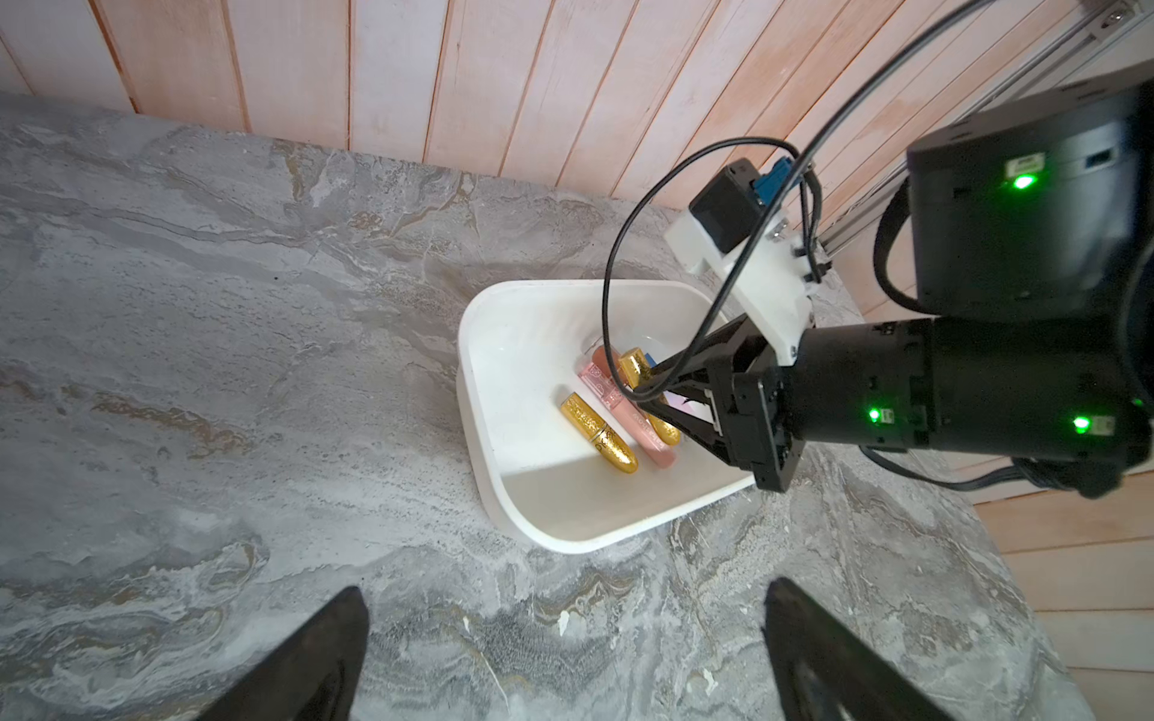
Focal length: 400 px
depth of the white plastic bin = 31.9 cm
